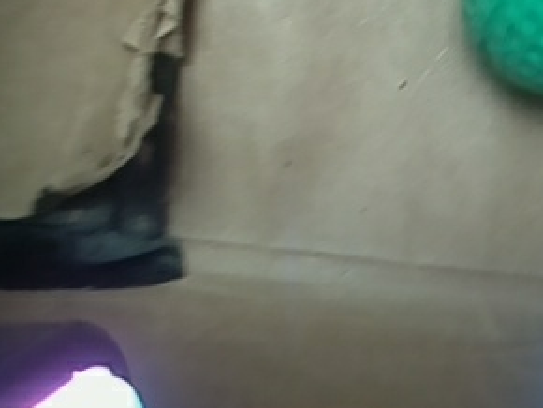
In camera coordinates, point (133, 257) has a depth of 14.6 centimeters.
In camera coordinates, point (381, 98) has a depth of 13.3 centimeters.
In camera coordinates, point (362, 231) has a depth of 13.9 centimeters.
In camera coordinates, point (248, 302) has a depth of 14.2 centimeters.
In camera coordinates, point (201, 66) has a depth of 13.9 centimeters.
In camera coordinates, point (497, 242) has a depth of 13.3 centimeters.
